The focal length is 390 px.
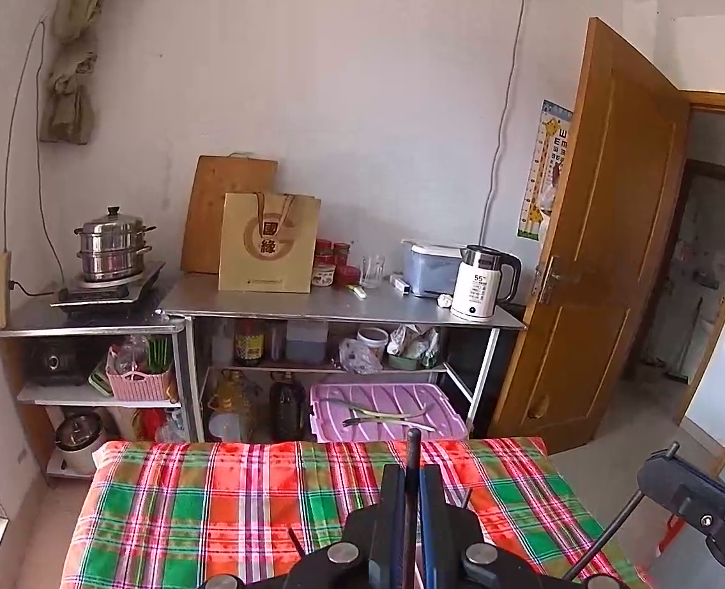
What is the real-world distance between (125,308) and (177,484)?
745 millimetres

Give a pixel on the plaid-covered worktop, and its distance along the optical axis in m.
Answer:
[175, 520], 0.411 m

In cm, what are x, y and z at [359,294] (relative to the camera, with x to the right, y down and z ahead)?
(-1.1, 0.1, 137.6)

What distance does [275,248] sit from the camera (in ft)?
4.113

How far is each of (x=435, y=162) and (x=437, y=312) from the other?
0.656 metres

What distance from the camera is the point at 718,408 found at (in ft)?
5.962

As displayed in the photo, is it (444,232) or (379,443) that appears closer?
(379,443)

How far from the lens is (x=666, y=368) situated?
2962 mm

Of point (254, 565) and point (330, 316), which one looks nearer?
point (254, 565)

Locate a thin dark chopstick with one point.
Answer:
(409, 566)

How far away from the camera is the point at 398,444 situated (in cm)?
64.0

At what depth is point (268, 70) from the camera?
4.288ft

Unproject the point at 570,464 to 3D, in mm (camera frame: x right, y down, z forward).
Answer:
(1043, 830, 1642)

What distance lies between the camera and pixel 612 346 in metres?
1.576

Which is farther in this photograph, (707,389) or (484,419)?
(707,389)

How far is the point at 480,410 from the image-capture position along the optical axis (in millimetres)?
1425

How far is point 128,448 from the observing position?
519 millimetres

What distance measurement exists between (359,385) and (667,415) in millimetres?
2503

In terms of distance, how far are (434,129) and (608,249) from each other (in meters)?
0.851
